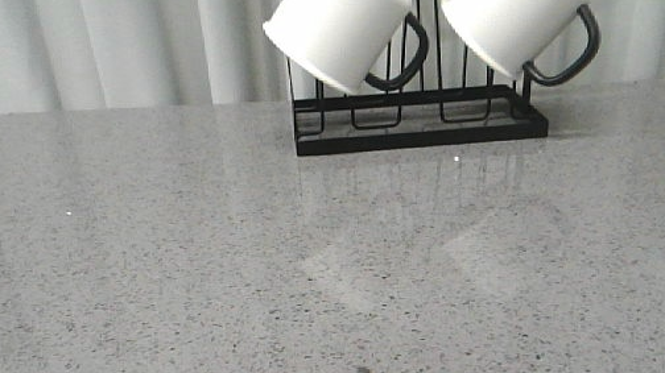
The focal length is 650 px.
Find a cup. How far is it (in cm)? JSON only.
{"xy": [335, 34], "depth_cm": 48.8}
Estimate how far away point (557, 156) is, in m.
0.548
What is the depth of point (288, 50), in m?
0.495
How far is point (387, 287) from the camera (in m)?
0.375
